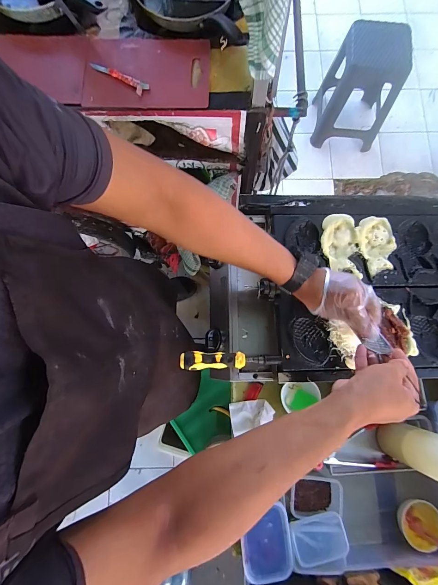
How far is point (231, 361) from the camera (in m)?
0.52
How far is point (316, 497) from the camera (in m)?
0.58
